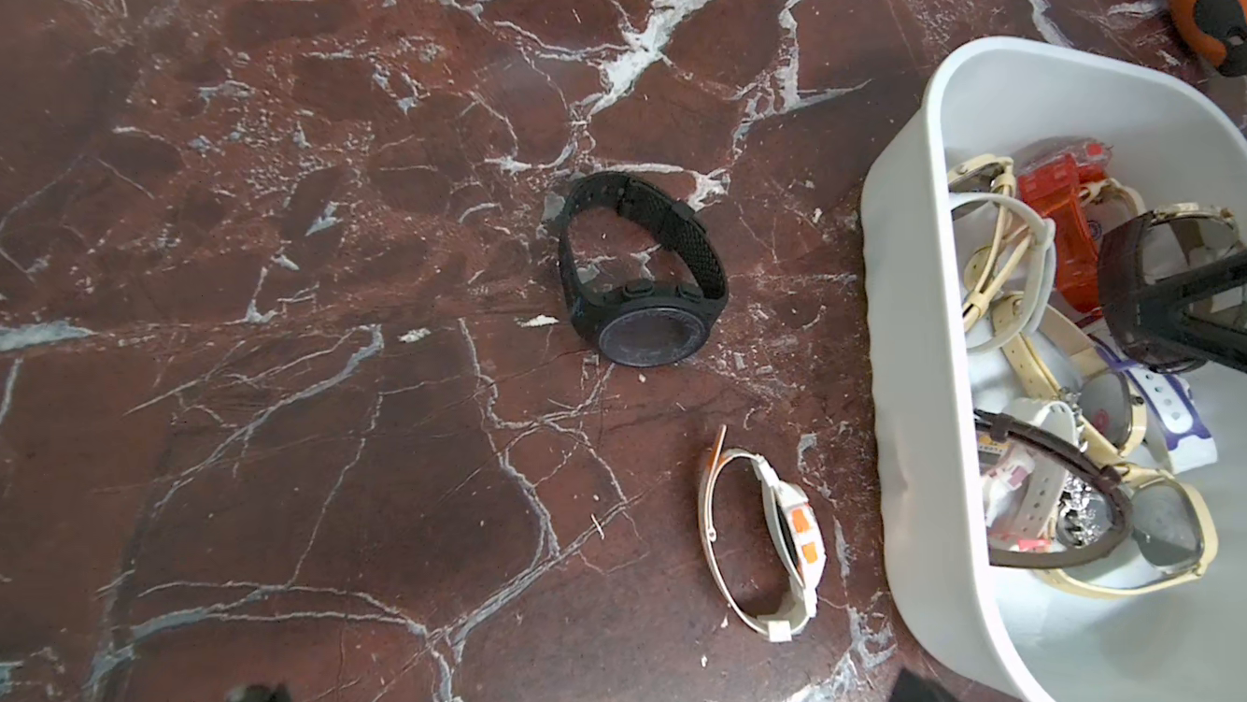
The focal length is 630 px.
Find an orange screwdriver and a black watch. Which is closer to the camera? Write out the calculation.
Orange screwdriver: at (1216, 10), depth ≈ 35.8 cm
Black watch: at (643, 322), depth ≈ 22.7 cm
Compare the depths: 22.7 < 35.8
Closer to the camera: black watch
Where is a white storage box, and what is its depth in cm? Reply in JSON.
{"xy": [1235, 665], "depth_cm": 23.2}
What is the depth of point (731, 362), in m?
0.27
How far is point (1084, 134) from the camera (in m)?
0.28
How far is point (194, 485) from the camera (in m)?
0.22
